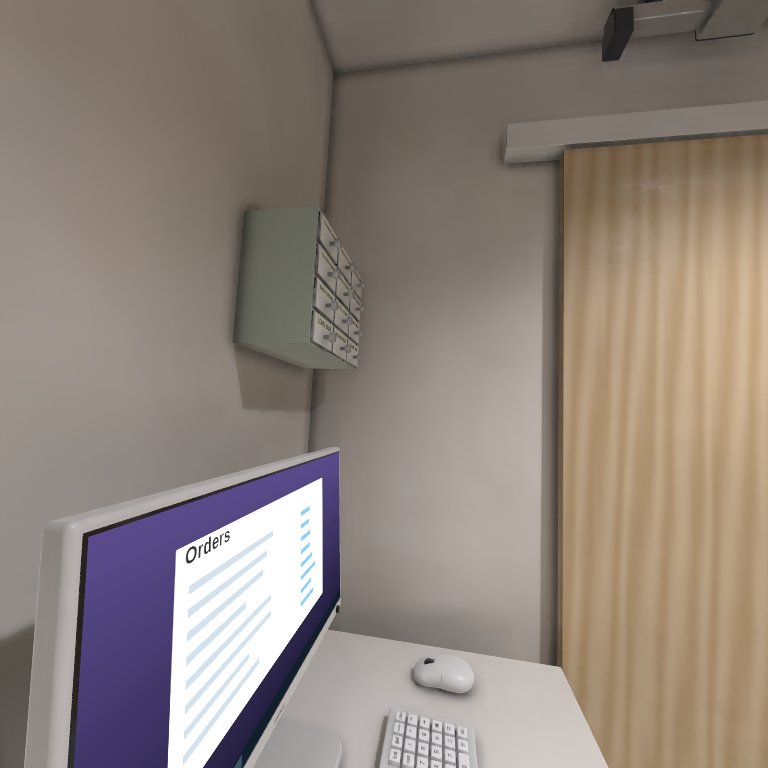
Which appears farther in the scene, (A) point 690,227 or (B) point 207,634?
(A) point 690,227

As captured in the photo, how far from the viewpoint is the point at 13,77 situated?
288mm

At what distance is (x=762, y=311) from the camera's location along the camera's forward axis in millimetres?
759

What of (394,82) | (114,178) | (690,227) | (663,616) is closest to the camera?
(114,178)

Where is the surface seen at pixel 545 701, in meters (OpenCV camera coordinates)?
(0.290, 0.571, 0.619)

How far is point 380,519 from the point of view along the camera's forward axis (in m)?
0.898

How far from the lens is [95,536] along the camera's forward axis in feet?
0.701

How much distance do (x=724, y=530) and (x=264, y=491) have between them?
0.942 meters

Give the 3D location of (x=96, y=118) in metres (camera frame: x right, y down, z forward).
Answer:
(-0.297, -0.274, 0.356)

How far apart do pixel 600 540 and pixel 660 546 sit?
0.392ft

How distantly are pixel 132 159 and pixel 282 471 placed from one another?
0.413 metres

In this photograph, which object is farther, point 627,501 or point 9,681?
point 627,501

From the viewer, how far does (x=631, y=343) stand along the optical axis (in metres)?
0.797

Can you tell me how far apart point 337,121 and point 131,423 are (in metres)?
1.053

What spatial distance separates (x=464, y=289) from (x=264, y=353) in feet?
1.780

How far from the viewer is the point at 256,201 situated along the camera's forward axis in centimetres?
65.6

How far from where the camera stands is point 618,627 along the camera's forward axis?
0.747m

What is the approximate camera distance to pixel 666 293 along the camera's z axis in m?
0.795

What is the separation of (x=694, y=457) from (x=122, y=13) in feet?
3.885

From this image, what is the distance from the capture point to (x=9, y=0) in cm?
28.3

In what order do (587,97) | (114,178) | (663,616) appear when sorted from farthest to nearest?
1. (587,97)
2. (663,616)
3. (114,178)

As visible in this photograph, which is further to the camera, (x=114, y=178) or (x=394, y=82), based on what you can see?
(x=394, y=82)

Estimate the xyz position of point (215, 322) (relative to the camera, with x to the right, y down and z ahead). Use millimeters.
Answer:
(-269, -98, 550)
